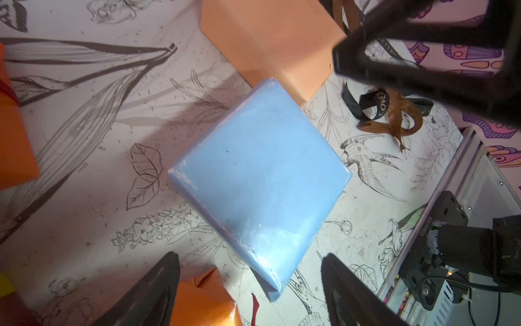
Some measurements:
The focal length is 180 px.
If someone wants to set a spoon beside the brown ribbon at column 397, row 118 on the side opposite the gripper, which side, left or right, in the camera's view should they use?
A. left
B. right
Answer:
B. right
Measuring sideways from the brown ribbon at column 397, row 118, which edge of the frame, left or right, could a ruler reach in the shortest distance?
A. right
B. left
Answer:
A. right
